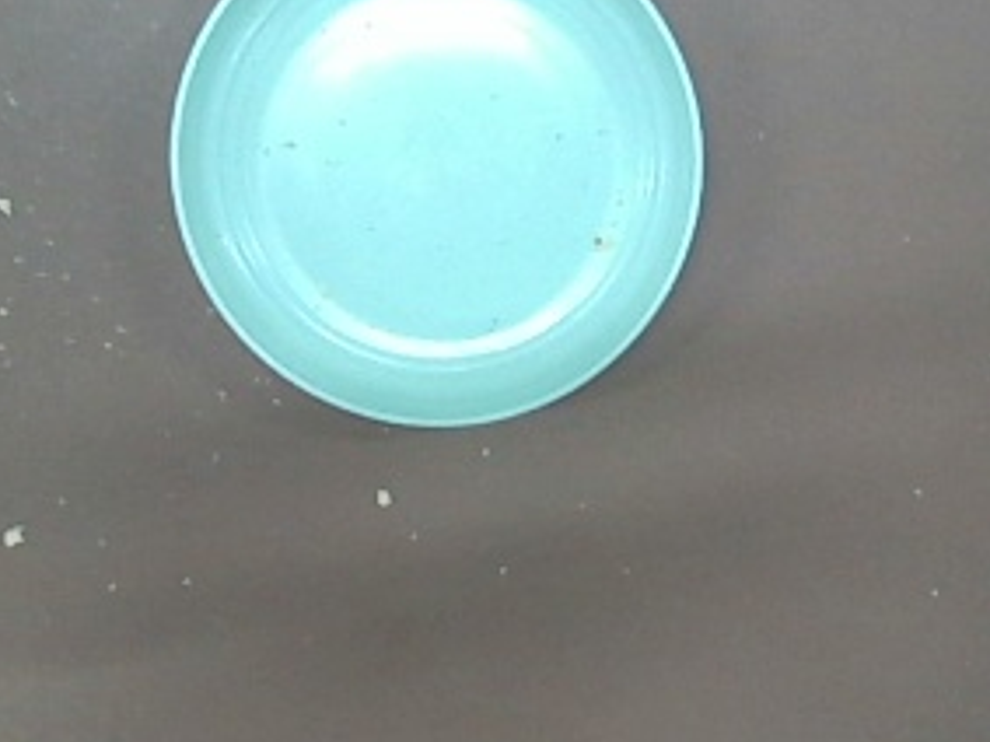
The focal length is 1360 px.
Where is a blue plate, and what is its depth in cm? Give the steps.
Position in the image: (435, 152)
Opposite edges: (173, 159), (701, 159)
Size in the image = 701 - 173 = 528 px
Real size ≈ 19.8 cm
Distance from the camera = focal length × real size / size in the image = 1360 × 19.8 / 528 = 51.0 cm
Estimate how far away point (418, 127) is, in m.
0.52
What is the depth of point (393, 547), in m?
0.56
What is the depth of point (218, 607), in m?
0.56
